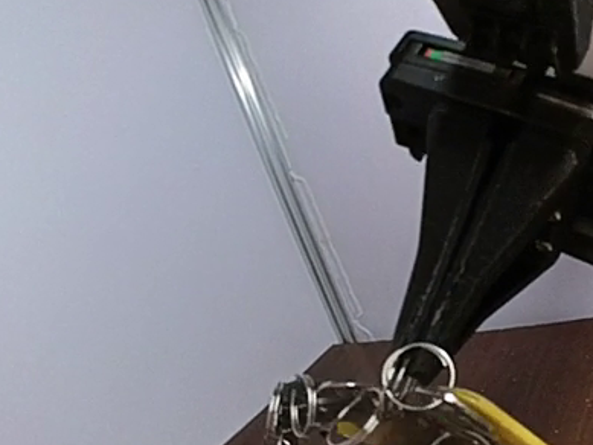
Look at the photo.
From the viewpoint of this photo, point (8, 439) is 57.4 cm away.
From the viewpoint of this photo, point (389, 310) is 100.7 cm away.
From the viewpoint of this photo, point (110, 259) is 75.4 cm away.
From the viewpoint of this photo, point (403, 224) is 91.8 cm away.
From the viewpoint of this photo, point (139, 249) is 79.5 cm away.
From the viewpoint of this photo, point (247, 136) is 102.2 cm away.
